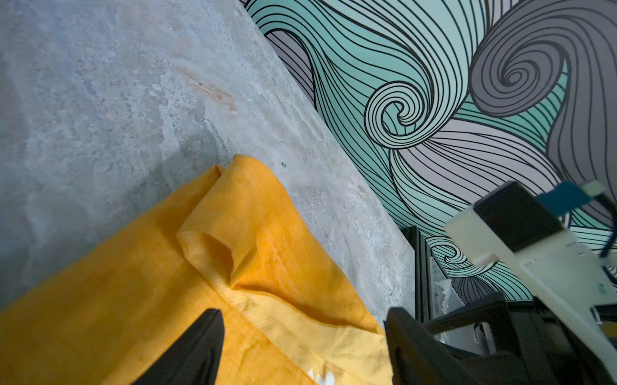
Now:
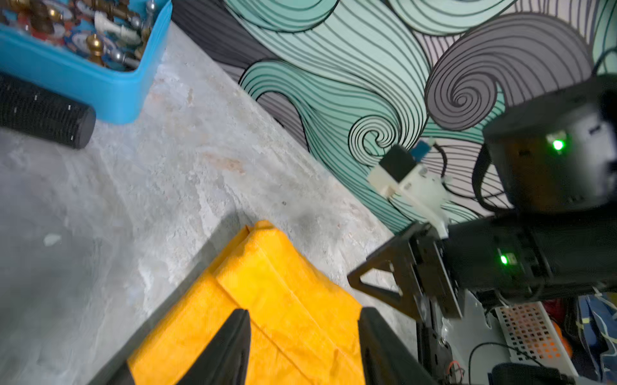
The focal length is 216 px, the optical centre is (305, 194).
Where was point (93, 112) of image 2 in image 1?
out of view
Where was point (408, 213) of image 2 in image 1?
[415, 208]
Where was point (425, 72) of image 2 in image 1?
[480, 32]
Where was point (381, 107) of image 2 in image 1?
[414, 73]
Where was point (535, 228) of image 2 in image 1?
moved
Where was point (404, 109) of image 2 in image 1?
[441, 79]
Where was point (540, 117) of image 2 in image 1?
moved
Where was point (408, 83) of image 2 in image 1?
[455, 46]
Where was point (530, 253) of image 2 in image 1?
moved
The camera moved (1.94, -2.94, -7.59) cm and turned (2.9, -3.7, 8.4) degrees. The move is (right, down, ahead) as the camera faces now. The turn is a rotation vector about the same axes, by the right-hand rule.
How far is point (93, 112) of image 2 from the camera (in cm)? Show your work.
Same point in image 1: out of view, so can't triangulate
Depth ≈ 19.9 cm
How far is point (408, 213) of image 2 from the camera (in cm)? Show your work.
Same point in image 1: (415, 208)
Lens distortion: small
Without the rotation = (415, 208) rotated by (-2.9, 3.7, -8.4) degrees = (435, 202)
Shift in x = 435 - 408 = 27 px
Pixels from centre = 435 - 305 = 130 px
Depth = (focal length * move right - pixels from centre * move ahead) / shift = (216 * 1.94 - 130 * (-7.59)) / 27 = (419.04 - (-986.7)) / 27 = 1405.74 / 27 = 52.1 cm
